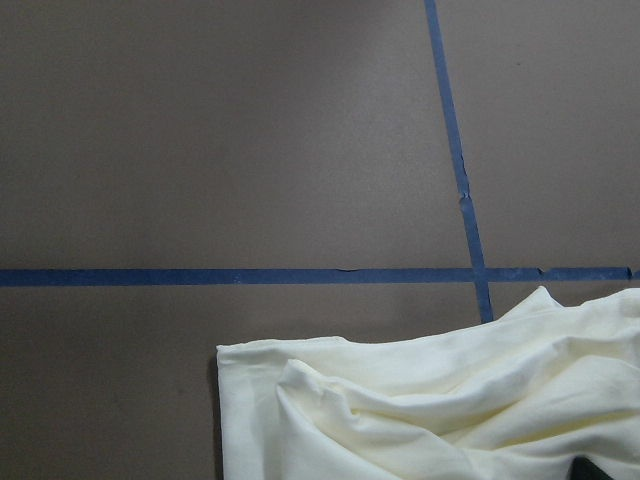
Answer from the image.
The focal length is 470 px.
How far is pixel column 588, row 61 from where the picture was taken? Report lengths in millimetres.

418 millimetres

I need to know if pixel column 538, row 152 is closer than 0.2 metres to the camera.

No

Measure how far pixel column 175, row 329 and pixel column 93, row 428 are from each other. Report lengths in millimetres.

66 millimetres

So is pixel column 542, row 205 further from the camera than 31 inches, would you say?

No

